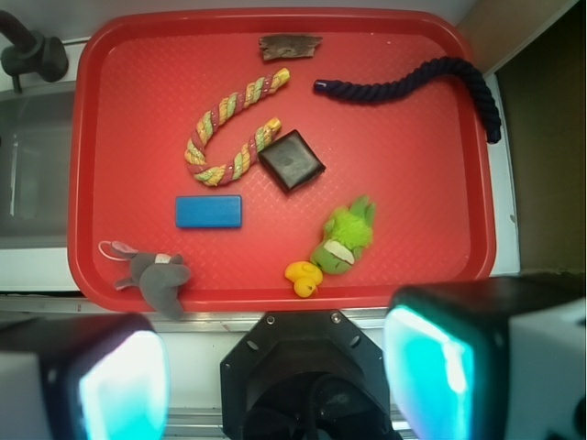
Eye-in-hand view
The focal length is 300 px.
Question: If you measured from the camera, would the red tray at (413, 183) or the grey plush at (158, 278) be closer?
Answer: The grey plush sits closer.

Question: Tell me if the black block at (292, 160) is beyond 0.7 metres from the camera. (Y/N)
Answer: N.

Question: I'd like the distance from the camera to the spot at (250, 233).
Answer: That's 0.306 metres.

